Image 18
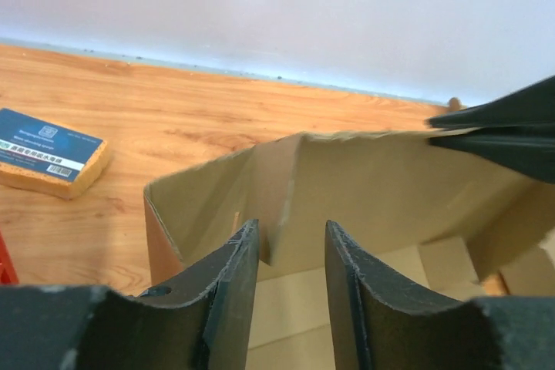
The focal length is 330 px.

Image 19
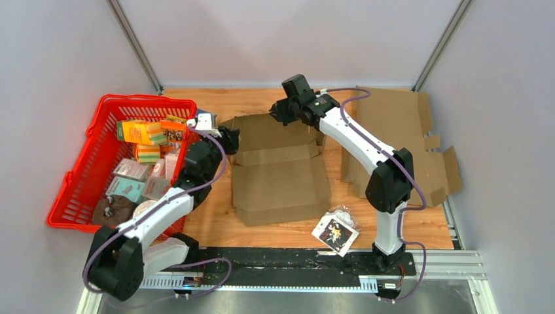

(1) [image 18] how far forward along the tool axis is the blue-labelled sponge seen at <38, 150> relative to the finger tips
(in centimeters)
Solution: 15.1 centimeters
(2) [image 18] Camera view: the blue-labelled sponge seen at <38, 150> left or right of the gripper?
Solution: Left
